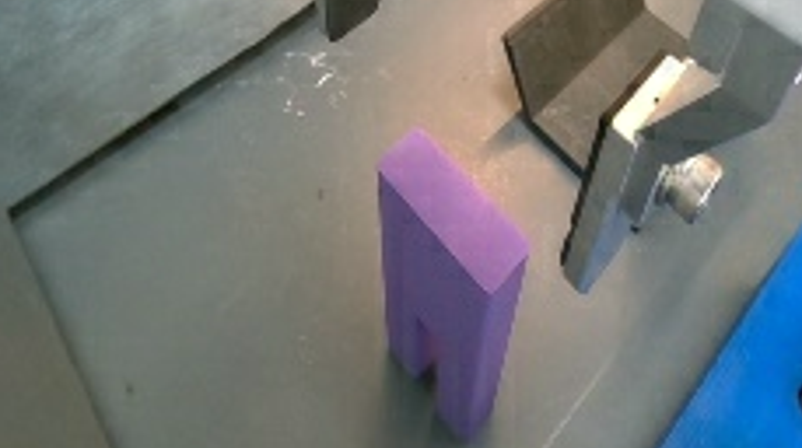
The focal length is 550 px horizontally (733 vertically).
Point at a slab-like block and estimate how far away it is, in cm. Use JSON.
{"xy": [453, 267], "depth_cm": 17.3}
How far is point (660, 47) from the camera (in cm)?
35.3
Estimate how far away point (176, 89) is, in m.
0.324
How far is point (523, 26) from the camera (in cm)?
31.3
